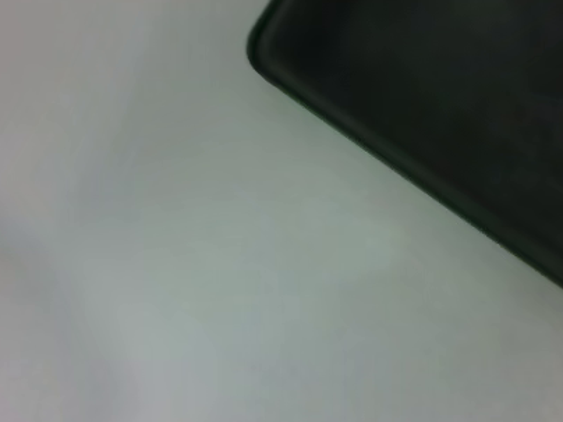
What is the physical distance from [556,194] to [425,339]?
4.9 cm

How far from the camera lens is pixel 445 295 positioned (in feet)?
0.70

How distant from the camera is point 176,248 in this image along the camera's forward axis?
0.24 metres

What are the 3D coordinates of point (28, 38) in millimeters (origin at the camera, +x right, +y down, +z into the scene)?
(-75, -51, 261)

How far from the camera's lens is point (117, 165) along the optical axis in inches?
9.66

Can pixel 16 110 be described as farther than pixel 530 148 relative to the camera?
Yes

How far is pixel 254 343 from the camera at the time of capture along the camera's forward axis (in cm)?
22.6

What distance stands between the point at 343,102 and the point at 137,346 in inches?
3.52

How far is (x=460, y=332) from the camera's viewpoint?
210 millimetres

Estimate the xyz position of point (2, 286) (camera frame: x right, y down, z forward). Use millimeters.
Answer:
(-82, 22, 254)

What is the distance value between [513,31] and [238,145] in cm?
7.8

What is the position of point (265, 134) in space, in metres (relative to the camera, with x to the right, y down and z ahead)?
(-0.004, -0.021, 0.230)

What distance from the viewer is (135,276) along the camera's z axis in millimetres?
239

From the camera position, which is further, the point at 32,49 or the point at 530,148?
the point at 32,49

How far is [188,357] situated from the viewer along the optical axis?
23.2 centimetres

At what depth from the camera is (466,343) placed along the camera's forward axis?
210 millimetres

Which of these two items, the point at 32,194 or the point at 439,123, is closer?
the point at 439,123

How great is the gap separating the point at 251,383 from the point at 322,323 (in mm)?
26

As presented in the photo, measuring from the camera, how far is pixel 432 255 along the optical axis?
21.3 centimetres

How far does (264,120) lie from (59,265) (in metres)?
0.07
